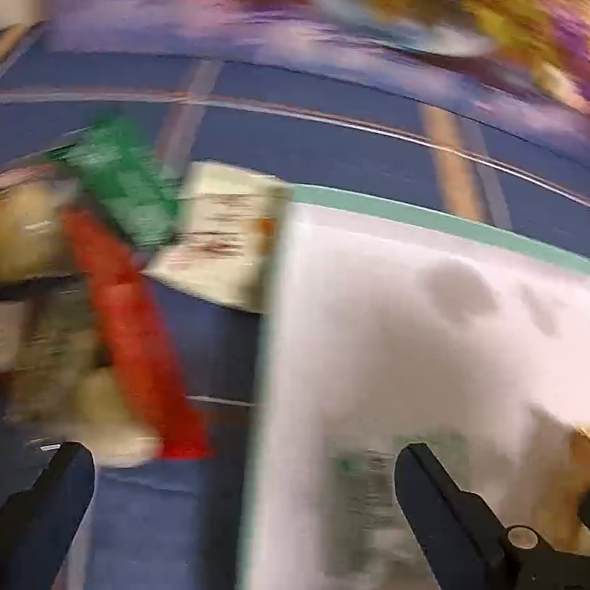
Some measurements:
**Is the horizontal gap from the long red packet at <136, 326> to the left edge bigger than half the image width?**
no

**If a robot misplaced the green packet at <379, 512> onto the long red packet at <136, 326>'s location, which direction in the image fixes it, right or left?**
right

